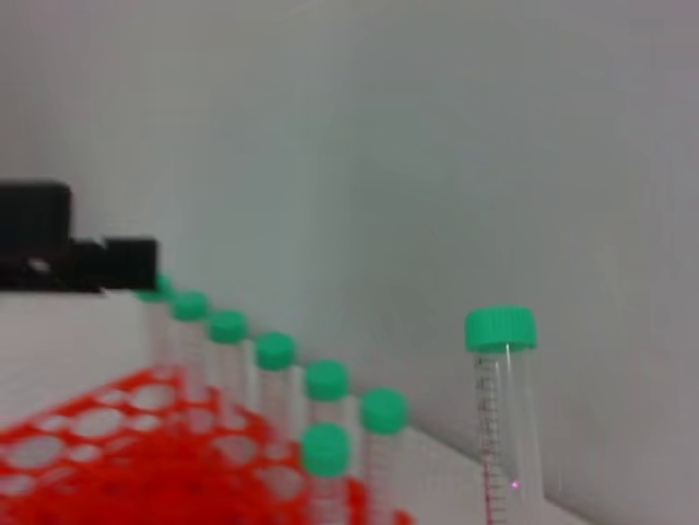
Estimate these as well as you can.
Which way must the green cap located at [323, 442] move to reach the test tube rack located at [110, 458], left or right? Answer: left
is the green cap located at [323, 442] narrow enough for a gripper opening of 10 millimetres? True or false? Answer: False
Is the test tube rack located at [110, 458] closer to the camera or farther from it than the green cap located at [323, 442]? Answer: farther
